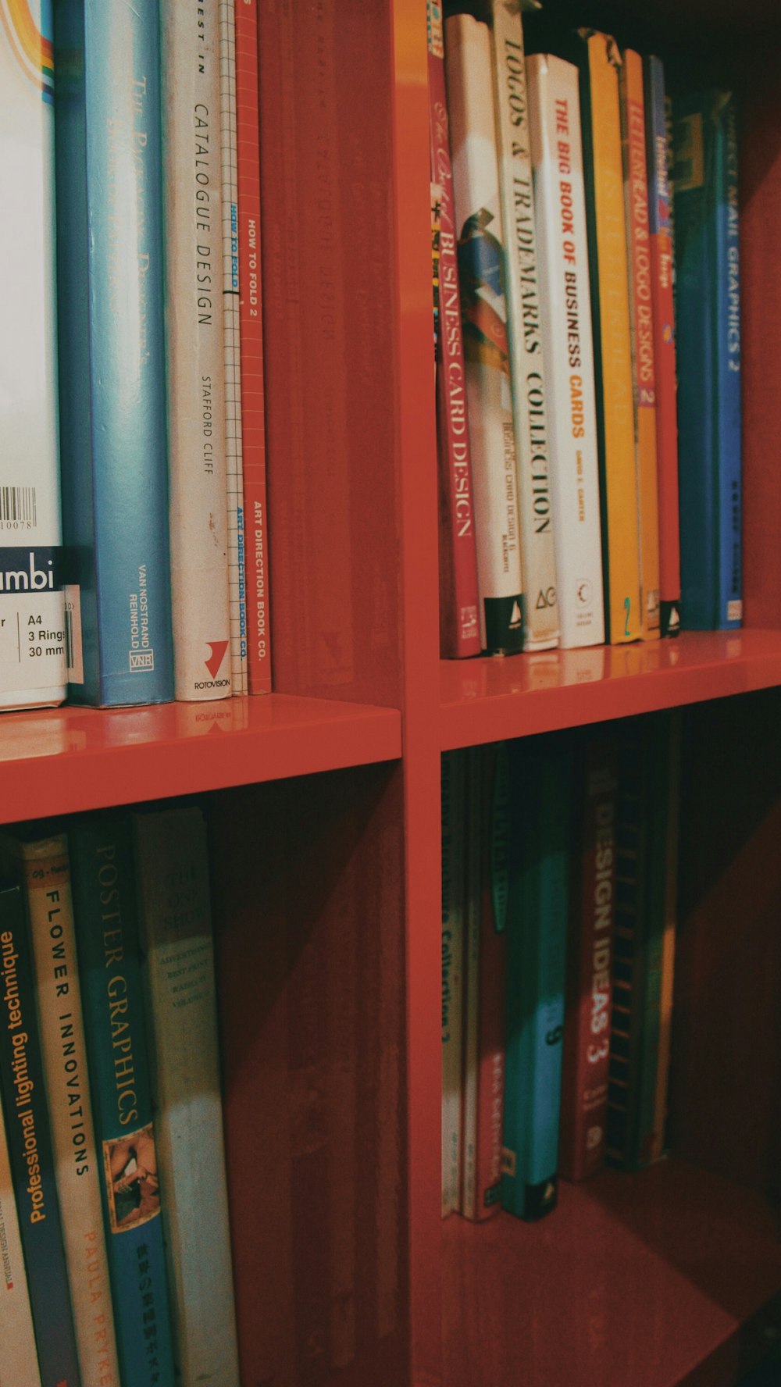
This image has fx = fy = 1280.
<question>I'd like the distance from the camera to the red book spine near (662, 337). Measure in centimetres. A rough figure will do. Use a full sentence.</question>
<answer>The red book spine near (662, 337) has a depth from the camera of 65 cm.</answer>
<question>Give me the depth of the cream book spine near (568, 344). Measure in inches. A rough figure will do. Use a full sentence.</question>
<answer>The cream book spine near (568, 344) appears at a camera distance of 23 in.</answer>
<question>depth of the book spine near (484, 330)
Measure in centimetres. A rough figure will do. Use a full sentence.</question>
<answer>From where the picture was taken, the book spine near (484, 330) is about 56 cm away.</answer>
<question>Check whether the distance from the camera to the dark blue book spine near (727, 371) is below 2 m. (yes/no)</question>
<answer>Yes.</answer>
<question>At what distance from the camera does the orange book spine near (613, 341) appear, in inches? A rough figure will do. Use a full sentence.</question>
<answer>The range from the camera to the orange book spine near (613, 341) is 24 in.</answer>
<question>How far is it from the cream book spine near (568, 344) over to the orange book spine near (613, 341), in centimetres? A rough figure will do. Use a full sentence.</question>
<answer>Taking depth into account, the cream book spine near (568, 344) and the orange book spine near (613, 341) are 3 cm apart.</answer>
